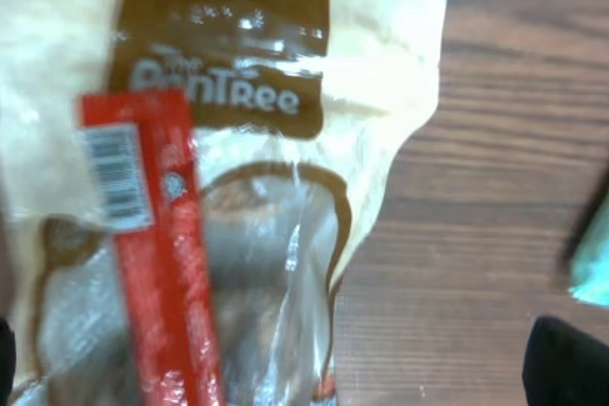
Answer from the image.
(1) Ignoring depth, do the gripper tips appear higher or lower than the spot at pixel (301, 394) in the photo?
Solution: The gripper tips are higher in the photo.
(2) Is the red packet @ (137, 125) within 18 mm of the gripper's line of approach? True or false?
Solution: False.
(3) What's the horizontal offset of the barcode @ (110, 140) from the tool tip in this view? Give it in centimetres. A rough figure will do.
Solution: 5 cm to the left.
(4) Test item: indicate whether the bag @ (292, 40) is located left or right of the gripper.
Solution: Right, I think.
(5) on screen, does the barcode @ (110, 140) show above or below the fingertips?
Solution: In the 2D image, the barcode @ (110, 140) is above the fingertips.
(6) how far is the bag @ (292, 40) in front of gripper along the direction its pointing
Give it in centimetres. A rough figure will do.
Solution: It's 10 cm.
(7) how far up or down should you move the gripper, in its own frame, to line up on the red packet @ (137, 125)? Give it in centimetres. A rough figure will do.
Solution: Shift 2 cm up.
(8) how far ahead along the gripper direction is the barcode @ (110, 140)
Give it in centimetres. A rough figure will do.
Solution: The barcode @ (110, 140): 6 cm.
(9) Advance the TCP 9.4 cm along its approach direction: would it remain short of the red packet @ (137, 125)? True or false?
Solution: False.
